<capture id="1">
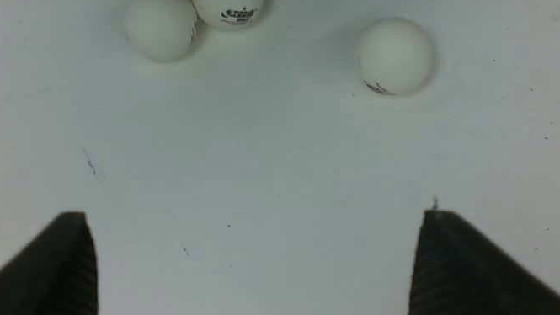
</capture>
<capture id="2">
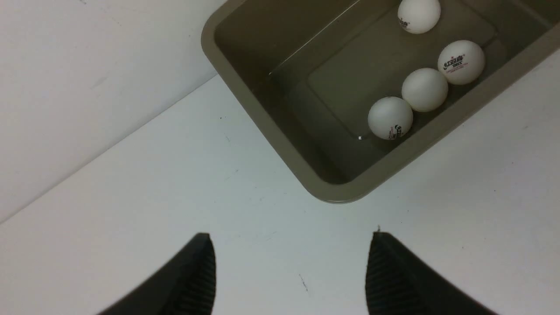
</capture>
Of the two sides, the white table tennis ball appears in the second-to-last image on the right.
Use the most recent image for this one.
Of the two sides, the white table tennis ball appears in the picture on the right.
